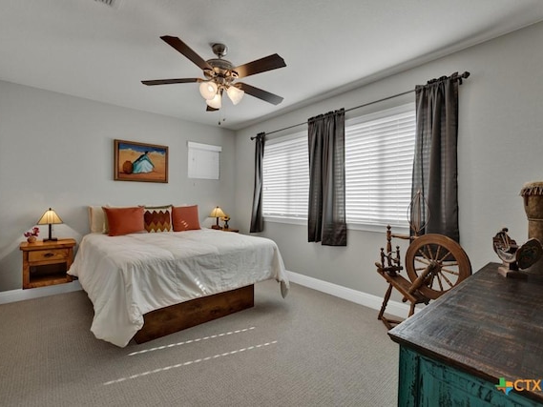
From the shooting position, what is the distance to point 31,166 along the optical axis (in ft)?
11.3

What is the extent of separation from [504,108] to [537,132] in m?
0.32

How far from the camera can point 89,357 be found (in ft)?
6.86

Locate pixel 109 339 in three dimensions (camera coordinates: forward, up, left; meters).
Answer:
(2.02, -1.00, 1.18)

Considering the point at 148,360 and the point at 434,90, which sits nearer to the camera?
the point at 148,360

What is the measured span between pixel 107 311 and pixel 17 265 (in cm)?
225

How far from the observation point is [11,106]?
10.9 feet

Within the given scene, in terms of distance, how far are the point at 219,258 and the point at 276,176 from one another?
216 cm

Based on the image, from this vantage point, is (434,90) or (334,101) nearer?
(434,90)

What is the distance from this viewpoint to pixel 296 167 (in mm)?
4137

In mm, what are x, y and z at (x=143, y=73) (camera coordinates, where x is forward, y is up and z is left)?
(3033, 1430, 1404)

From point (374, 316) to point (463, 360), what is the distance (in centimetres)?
247

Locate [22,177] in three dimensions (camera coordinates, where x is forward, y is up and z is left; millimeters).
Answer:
(3405, 317, 3046)

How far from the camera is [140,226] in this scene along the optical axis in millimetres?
3762

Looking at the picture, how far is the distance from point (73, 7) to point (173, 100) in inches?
71.1

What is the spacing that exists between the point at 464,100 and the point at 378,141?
0.86 metres

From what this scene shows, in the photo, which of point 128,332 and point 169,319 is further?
point 169,319

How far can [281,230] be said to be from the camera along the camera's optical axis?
4.37m

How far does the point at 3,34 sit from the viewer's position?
7.79 ft

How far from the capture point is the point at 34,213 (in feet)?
11.4

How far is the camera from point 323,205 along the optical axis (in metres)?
3.51

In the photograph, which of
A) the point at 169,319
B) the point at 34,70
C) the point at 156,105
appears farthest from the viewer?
the point at 156,105

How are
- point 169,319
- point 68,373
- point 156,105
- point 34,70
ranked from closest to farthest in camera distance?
point 68,373 < point 169,319 < point 34,70 < point 156,105
